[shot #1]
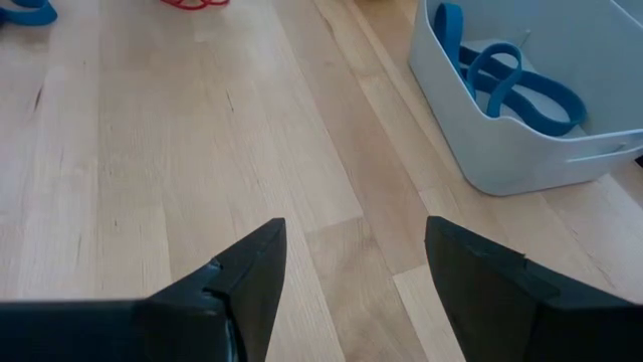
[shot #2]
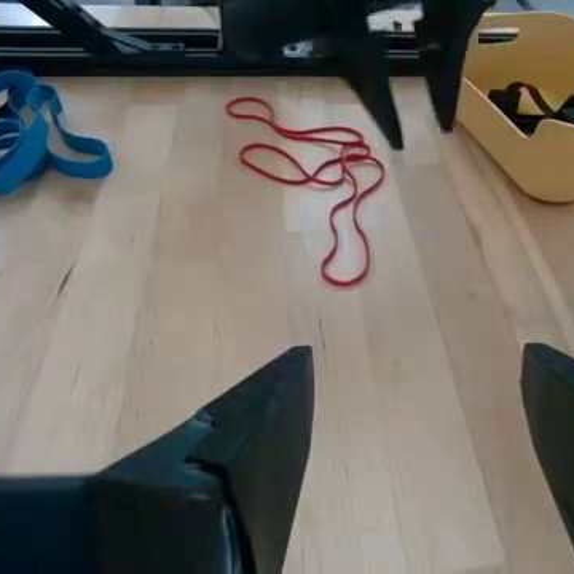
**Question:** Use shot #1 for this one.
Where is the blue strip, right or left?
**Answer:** right

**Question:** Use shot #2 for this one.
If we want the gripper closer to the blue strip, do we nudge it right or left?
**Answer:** left

